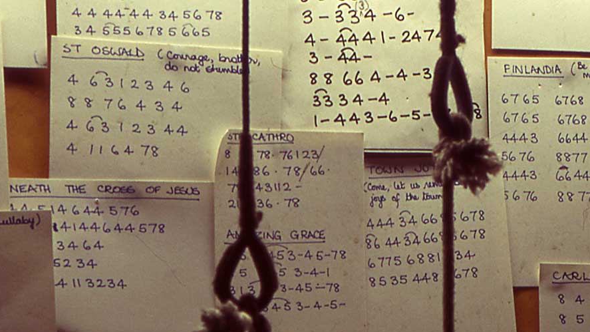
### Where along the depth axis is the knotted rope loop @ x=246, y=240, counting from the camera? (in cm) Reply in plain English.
I'd estimate 65.1 centimetres.

